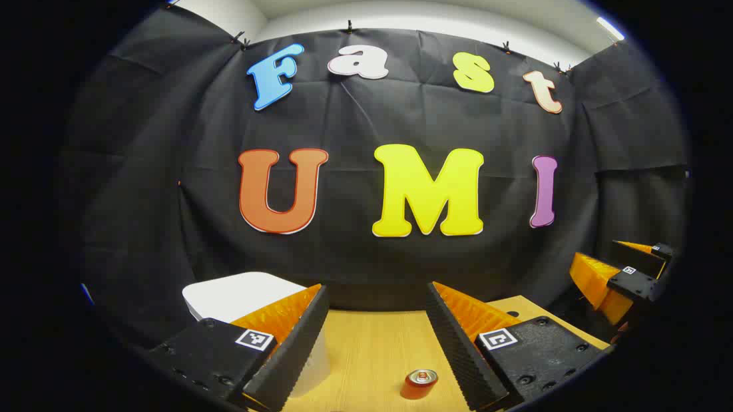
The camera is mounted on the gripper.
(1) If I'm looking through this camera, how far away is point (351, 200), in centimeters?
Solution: 59.5
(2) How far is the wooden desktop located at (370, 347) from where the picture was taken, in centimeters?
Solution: 46.3
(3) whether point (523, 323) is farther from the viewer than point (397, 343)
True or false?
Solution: false
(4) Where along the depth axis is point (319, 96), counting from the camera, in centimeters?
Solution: 62.0
